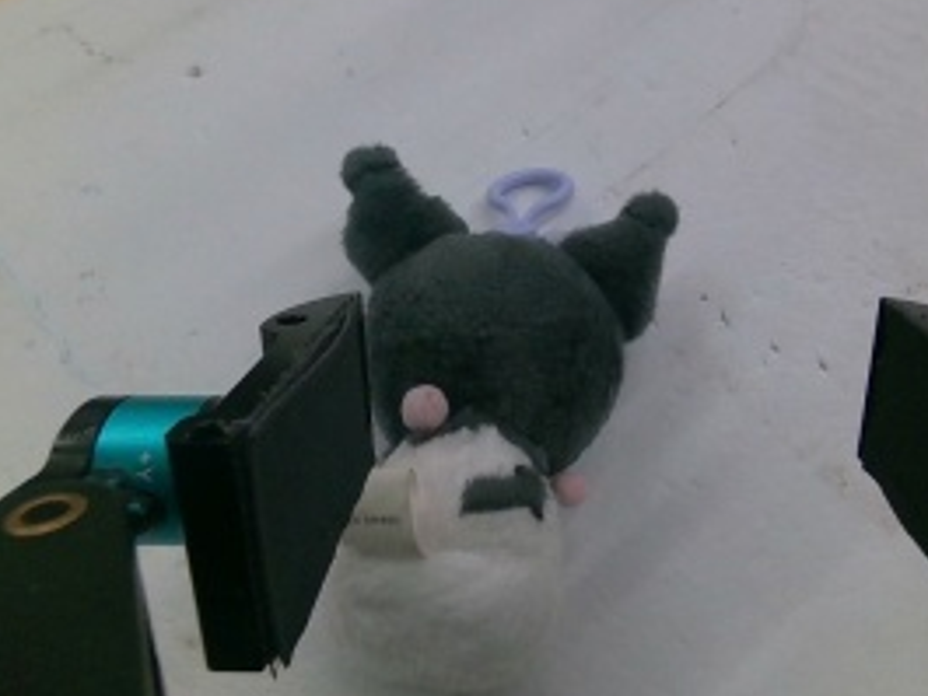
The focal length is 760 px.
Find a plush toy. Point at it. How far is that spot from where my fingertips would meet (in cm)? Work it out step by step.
Where the fingertips would meet: at (607, 358), depth: about 11.4 cm
Plush toy: at (502, 313), depth: about 16.8 cm
Forward = object depth - fingertip depth = 16.8 - 11.4 = 5.4 cm
Right of the fingertips: about -1.9 cm
Down from the fingertips: about -0.6 cm
Total distance = sqrt(forward^2 + right^2 + down^2) = sqrt(5.4^2 + (-1.9)^2 + (-0.6)^2) = 5.8 cm
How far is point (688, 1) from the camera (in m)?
0.29
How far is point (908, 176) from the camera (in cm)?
24.8
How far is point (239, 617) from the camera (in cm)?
6.9
